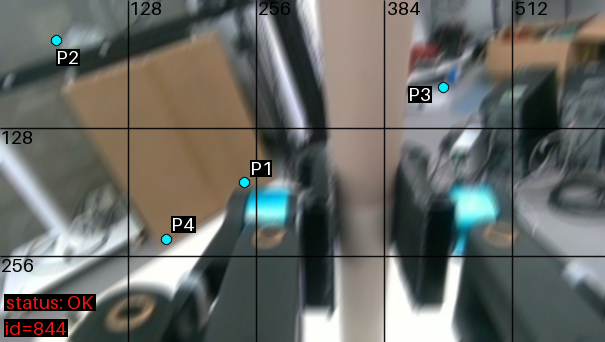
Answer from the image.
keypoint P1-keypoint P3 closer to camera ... keypoint P1
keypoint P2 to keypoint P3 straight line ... 2.45m
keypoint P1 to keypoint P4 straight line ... 0.50m
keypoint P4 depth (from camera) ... 2.02m
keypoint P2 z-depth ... 2.12m
